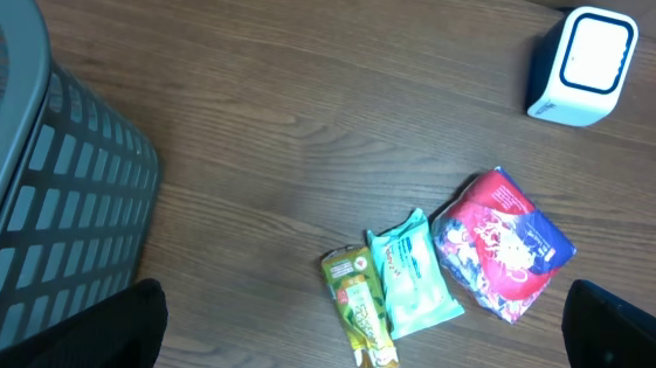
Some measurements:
Q1. Work out how far left or right the grey slotted plastic basket located at (71, 173) is from the claw.
A1. 19.3 cm left

Q2. In which direction and by how much should the end effector translate sideways to align with the green packet located at (350, 271)?
A2. 0.9 cm left

Q3. Distance, please: fingertips to the crinkled teal packet located at (422, 305).
A3. 36.5 cm

